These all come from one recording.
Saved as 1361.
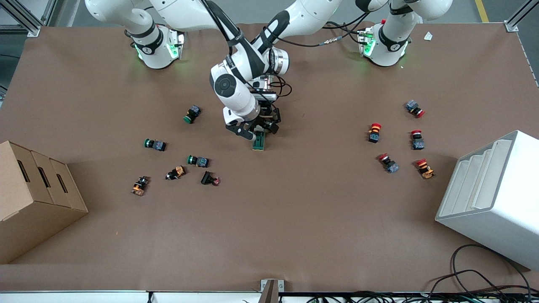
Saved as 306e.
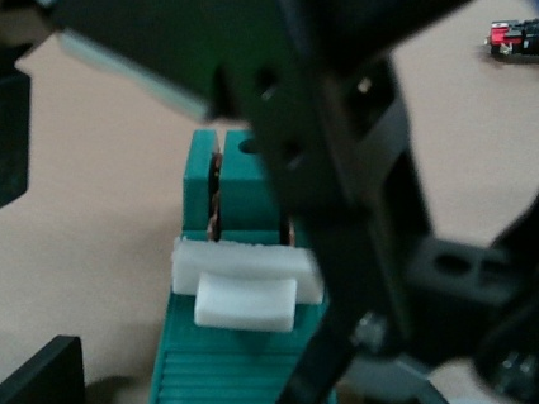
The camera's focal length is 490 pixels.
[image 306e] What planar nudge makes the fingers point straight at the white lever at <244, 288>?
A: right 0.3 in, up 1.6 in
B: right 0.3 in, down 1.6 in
A
